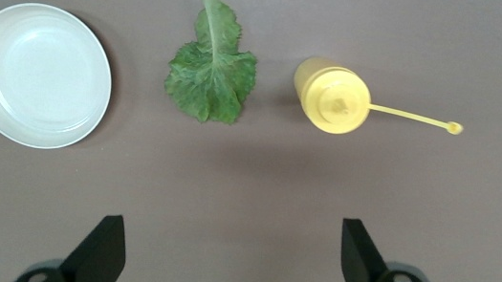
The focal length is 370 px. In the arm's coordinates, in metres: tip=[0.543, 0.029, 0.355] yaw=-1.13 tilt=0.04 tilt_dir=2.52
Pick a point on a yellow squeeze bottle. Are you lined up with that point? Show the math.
Yellow squeeze bottle: at (333, 98)
Where the gripper would land: (261, 99)
Offset right in the picture ≈ 0.072 m
Offset up in the picture ≈ 0.028 m
Picture right, in the arm's axes = (cos(yaw), sin(yaw)) = (cos(-1.13), sin(-1.13)) = (0.427, -0.904)
Picture up, in the arm's axes = (-sin(yaw), cos(yaw)) = (0.904, 0.427)
Move = offset right × picture right + offset up × picture up = 0.072 × (0.427, -0.904) + 0.028 × (0.904, 0.427) = (0.056, -0.053) m
New position = tip + move = (0.543, 0.029) + (0.056, -0.053) = (0.599, -0.024) m
Distance to move = √(0.056² + (-0.053)²) = 0.077 m
Lined up (within 0.02 m)? 0.077 ≥ 0.02, so no
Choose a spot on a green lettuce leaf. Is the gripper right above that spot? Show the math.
Green lettuce leaf: at (211, 73)
Where the gripper would land: (261, 99)
Offset right in the picture ≈ -0.065 m
Offset up in the picture ≈ 0.040 m
Picture right, in the arm's axes = (cos(yaw), sin(yaw)) = (cos(-1.13), sin(-1.13)) = (0.427, -0.904)
Picture up, in the arm's axes = (-sin(yaw), cos(yaw)) = (0.904, 0.427)
Move = offset right × picture right + offset up × picture up = -0.065 × (0.427, -0.904) + 0.040 × (0.904, 0.427) = (0.008, 0.076) m
New position = tip + move = (0.543, 0.029) + (0.008, 0.076) = (0.551, 0.105) m
Distance to move = √(0.008² + 0.076²) = 0.076 m
Lined up (within 0.02 m)? 0.076 ≥ 0.02, so no
